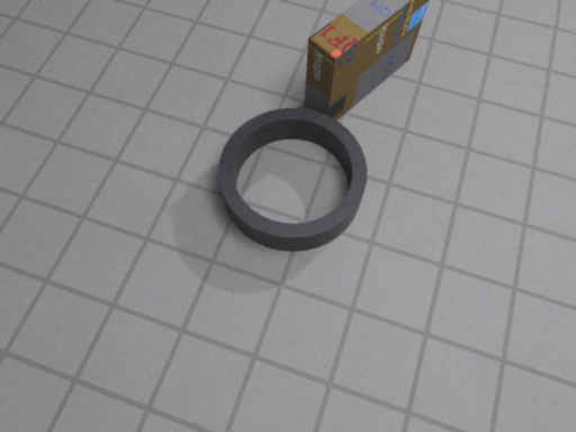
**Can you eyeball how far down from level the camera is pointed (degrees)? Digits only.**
65

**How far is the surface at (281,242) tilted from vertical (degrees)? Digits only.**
1

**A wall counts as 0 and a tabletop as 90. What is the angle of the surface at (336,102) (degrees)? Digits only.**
0

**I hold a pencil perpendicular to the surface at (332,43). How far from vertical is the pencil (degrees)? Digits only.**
0

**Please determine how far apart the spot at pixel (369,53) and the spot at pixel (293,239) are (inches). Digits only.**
5.1

